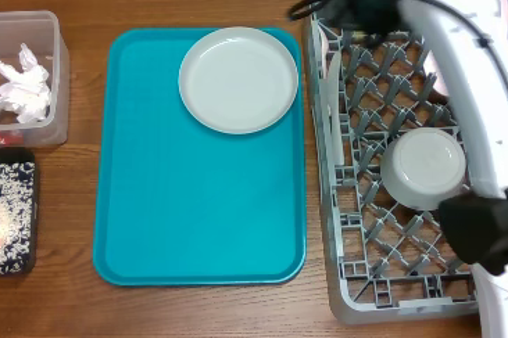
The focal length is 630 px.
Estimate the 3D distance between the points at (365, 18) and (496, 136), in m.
0.225
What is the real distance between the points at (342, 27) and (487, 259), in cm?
28.3
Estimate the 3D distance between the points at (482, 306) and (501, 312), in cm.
3.3
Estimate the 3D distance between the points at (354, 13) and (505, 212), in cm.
27.9
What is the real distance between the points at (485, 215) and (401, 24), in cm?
25.5
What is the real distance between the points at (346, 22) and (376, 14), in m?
0.040
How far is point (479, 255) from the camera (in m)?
0.540
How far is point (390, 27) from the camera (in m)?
0.669
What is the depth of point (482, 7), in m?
0.491
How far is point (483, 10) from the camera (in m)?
0.492
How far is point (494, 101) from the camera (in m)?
0.491
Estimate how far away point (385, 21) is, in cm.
66.9
